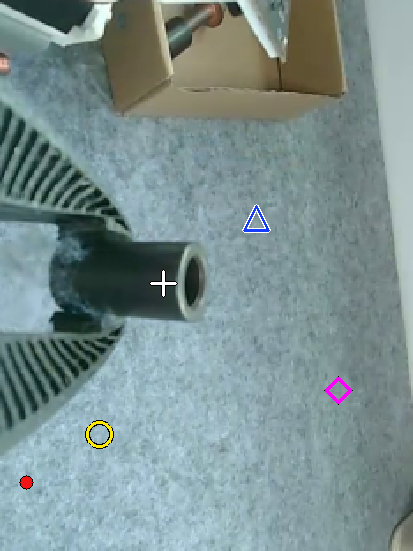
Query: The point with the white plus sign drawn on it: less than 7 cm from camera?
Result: no
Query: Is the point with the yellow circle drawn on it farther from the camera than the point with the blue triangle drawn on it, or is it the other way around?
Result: the point with the blue triangle drawn on it
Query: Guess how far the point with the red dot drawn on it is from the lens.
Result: 21.8 cm
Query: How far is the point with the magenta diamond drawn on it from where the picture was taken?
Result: 38.2 cm
